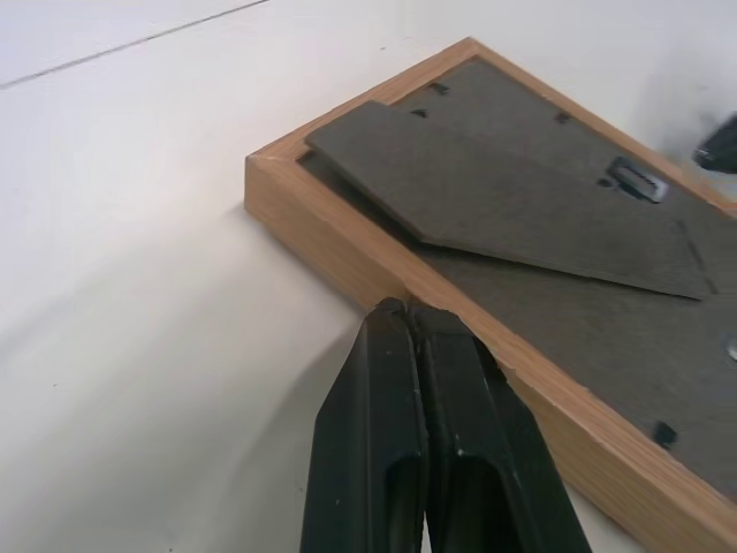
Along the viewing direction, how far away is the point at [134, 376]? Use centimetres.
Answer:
By my estimate, the point at [134, 376] is 11 cm from the camera.
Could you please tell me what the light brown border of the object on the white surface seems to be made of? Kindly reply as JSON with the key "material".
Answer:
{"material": "wood"}
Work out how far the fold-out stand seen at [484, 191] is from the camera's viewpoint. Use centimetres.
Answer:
The distance between the lens and the fold-out stand seen at [484, 191] is 12 cm.
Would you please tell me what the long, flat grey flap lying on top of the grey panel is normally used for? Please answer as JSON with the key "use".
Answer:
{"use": "propping up a picture frame so it stands upright"}
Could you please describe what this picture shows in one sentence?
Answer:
A picture frame with a wooden border lies face down on a white surface, showing its dark grey backing and stand, with black gripper fingers in the foreground.
